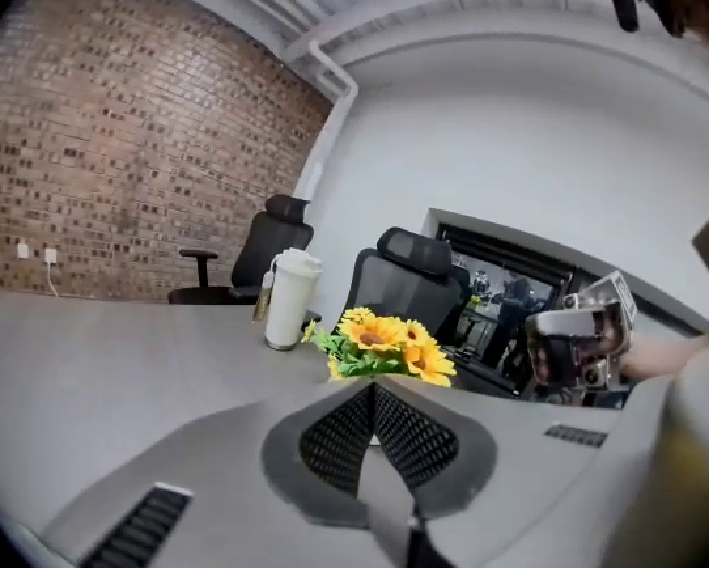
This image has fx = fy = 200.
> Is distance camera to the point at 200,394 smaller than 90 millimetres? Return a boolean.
False
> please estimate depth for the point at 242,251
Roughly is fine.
About 1228 millimetres
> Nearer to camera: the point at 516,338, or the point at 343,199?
The point at 516,338
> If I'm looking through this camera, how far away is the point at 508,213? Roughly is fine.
About 817 millimetres
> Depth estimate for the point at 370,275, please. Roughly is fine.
About 965 millimetres
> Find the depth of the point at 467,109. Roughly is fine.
About 918 millimetres
